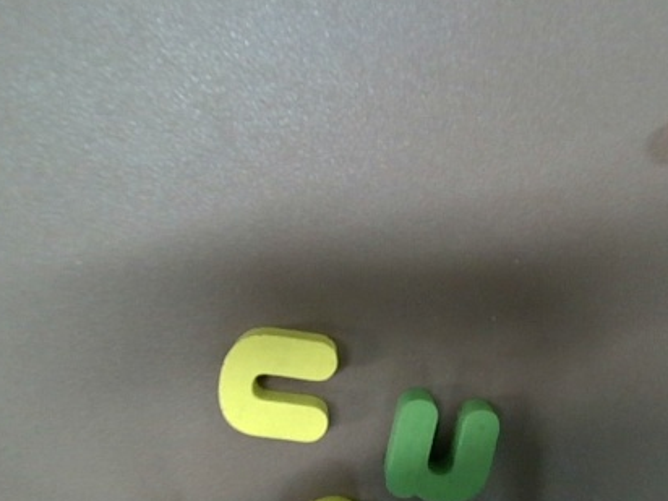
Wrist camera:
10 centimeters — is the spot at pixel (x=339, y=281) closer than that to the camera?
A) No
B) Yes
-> A
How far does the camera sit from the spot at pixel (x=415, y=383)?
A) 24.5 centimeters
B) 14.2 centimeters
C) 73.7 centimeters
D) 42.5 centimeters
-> B
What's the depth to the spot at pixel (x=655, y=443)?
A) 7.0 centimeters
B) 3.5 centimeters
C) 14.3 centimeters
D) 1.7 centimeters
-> C
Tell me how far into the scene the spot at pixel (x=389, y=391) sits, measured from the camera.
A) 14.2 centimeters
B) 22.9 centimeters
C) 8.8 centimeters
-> A
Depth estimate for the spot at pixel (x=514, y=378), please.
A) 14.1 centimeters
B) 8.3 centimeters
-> A
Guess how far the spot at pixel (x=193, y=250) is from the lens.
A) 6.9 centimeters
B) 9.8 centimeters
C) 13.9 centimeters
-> C
